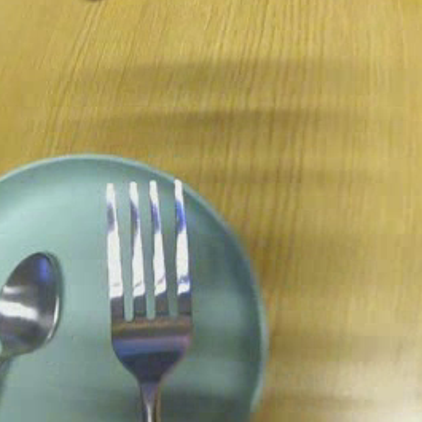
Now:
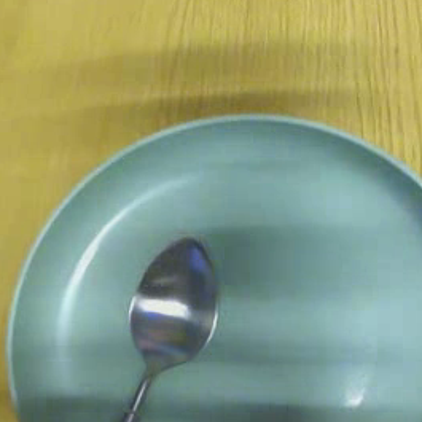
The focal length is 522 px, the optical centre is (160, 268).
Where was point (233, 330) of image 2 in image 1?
[71, 329]
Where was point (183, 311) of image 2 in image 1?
[30, 313]
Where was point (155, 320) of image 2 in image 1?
[8, 319]
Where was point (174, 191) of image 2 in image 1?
[35, 214]
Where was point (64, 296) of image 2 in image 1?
out of view
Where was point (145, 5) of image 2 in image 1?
[50, 45]
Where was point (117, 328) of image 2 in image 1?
out of view
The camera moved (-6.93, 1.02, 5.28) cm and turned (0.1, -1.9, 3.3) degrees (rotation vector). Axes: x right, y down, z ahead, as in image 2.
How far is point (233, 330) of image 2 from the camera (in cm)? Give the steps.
In image 1: (71, 329)
Lens distortion: too large to triangulate
Depth by eye ≈ 22.6 cm
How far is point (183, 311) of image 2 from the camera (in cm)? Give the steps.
In image 1: (30, 313)
Lens distortion: too large to triangulate
Depth by eye ≈ 22.7 cm
